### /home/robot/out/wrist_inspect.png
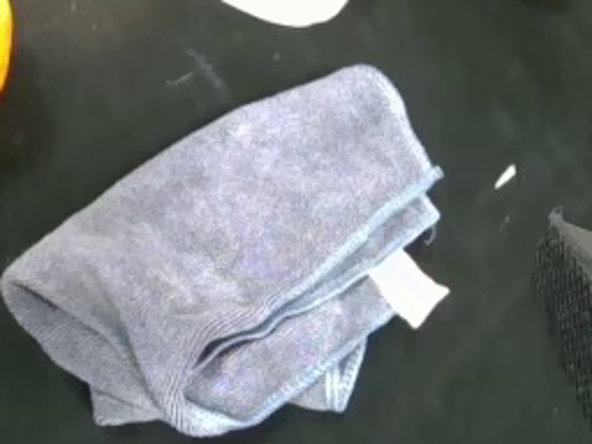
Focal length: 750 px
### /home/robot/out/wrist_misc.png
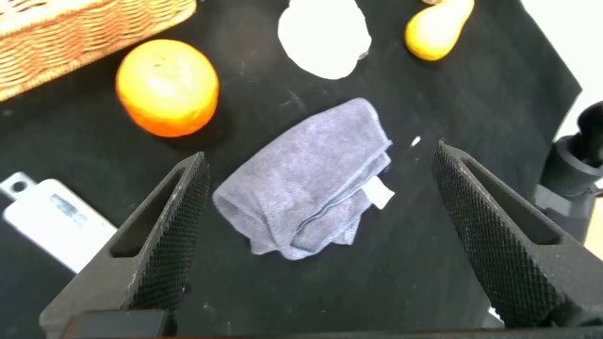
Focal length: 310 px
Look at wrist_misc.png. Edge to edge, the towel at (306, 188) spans 119 millimeters.
